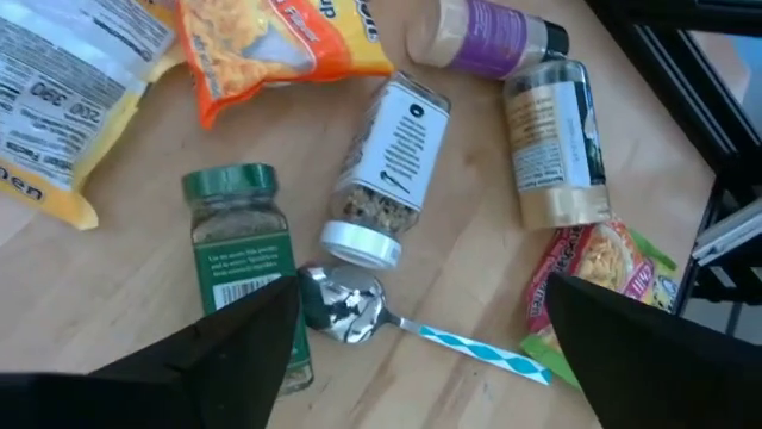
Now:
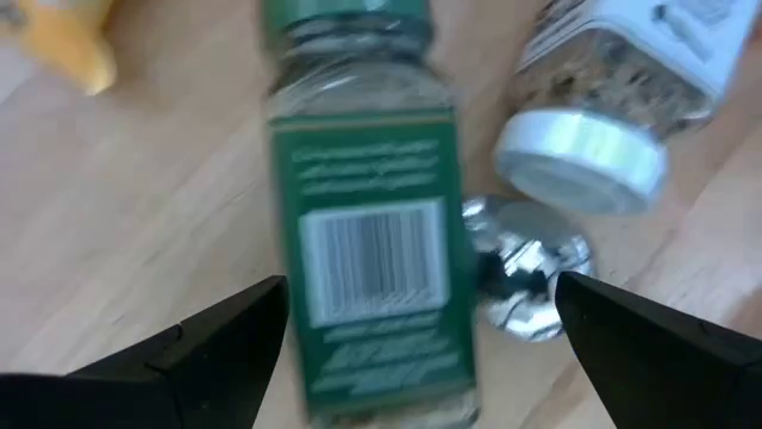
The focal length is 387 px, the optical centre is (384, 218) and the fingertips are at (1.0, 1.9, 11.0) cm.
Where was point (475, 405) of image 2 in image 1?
[311, 373]
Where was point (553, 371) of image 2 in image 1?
[376, 362]
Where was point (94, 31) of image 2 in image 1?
[82, 195]
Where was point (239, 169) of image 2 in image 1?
[172, 262]
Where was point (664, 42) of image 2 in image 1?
[387, 187]
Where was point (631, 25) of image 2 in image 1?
[371, 181]
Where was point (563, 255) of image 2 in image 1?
[371, 293]
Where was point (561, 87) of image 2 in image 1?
[347, 207]
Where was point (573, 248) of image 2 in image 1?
[376, 289]
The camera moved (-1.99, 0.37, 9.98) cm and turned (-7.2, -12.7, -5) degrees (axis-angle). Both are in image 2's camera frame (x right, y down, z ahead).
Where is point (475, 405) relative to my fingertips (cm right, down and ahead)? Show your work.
In image 1: (311, 373)
Lens distortion: small
With the camera's turn undone = (311, 373) rotated by (7.2, 12.7, 5) degrees = (388, 314)
Disparity in y = 314 - 405 = -91 px
Pixels from centre = 314 - 218 = 96 px
Depth = (focal length * move down - pixels from centre * move ahead) / disparity = (387 * 0.37 - 96 * 9.98) / (-91) = (143.19 - 958.08) / (-91) = -814.89 / (-91) = 9.0 cm
Right of the camera = (x - centre x) * depth / focal length = (475 - 384) * 9.0 / 387 = 2.1 cm
Down from the camera = (y - centre y) * depth / focal length = (405 - 218) * 9.0 / 387 = 4.3 cm
From the fingertips = (right, down, depth) - fingertips = (2.1, 4.3, 9.0) - (1.0, 1.9, 11.0) = (1.1, 2.4, -2.0) cm
Between the fingers? maybe
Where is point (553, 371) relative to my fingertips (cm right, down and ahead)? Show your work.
In image 1: (376, 362)
Lens distortion: small
With the camera's turn undone = (376, 362) rotated by (7.2, 12.7, 5) degrees = (451, 313)
Disparity in x = 451 - 553 = -102 px
Pixels from centre = 451 - 384 = 67 px
Depth = (focal length * move right - pixels from centre * move ahead) / disparity = (387 * (-1.99) - 67 * 9.98) / (-102) = (-770.13 - 668.66) / (-102) = -1438.79 / (-102) = 14.1 cm
Right of the camera = (x - centre x) * depth / focal length = (553 - 384) * 14.1 / 387 = 6.2 cm
Down from the camera = (y - centre y) * depth / focal length = (371 - 218) * 14.1 / 387 = 5.6 cm
From the fingertips = (right, down, depth) - fingertips = (6.2, 5.6, 14.1) - (1.0, 1.9, 11.0) = (5.2, 3.7, 3.1) cm
Between the fingers? no
